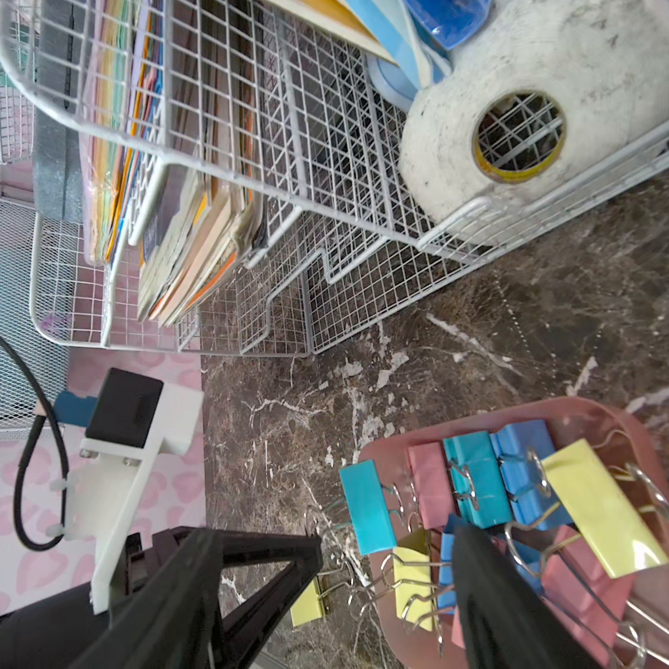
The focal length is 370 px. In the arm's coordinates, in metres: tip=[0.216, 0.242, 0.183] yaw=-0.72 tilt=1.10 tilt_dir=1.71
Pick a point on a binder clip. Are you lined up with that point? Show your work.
Binder clip: at (474, 465)
Going straight down, the gripper lands at: (585, 484)
Gap right in the image ≈ -0.064 m
Gap up in the image ≈ -0.001 m
Image right, in the arm's axes = (cos(yaw), sin(yaw)) = (cos(-0.72), sin(-0.72)) = (0.752, -0.659)
Image up, in the arm's axes = (-sin(yaw), cos(yaw)) = (0.659, 0.752)
Move = gap right * image right + gap up * image up = -0.064 * (0.752, -0.659) + (-0.001) * (0.659, 0.752) = (-0.049, 0.041) m
Target = tip + move = (0.216, 0.242) + (-0.049, 0.041) = (0.167, 0.283) m
Distance to move = sqrt((-0.049)^2 + 0.041^2) = 0.064 m
Lined up (within 0.02 m)? 0.064 >= 0.02, so no
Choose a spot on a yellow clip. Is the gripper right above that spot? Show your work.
Yellow clip: at (611, 526)
Going straight down, the gripper lands at: (585, 484)
Gap right in the image ≈ 0.009 m
Gap up in the image ≈ -0.015 m
Image right, in the arm's axes = (cos(yaw), sin(yaw)) = (cos(-0.72), sin(-0.72)) = (0.752, -0.659)
Image up, in the arm's axes = (-sin(yaw), cos(yaw)) = (0.659, 0.752)
Move = gap right * image right + gap up * image up = 0.009 * (0.752, -0.659) + (-0.015) * (0.659, 0.752) = (-0.003, -0.017) m
Target = tip + move = (0.216, 0.242) + (-0.003, -0.017) = (0.213, 0.225) m
Distance to move = sqrt((-0.003)^2 + (-0.017)^2) = 0.017 m
Lined up (within 0.02 m)? 0.017 < 0.02, so yes
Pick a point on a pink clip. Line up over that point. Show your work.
Pink clip: at (426, 456)
Going straight down, the gripper lands at: (585, 484)
Gap right in the image ≈ -0.103 m
Gap up in the image ≈ 0.000 m
Image right, in the arm's axes = (cos(yaw), sin(yaw)) = (cos(-0.72), sin(-0.72)) = (0.752, -0.659)
Image up, in the arm's axes = (-sin(yaw), cos(yaw)) = (0.659, 0.752)
Move = gap right * image right + gap up * image up = -0.103 * (0.752, -0.659) + 0.000 * (0.659, 0.752) = (-0.077, 0.068) m
Target = tip + move = (0.216, 0.242) + (-0.077, 0.068) = (0.139, 0.310) m
Distance to move = sqrt((-0.077)^2 + 0.068^2) = 0.103 m
Lined up to begin with (within 0.02 m)? 0.103 >= 0.02, so no
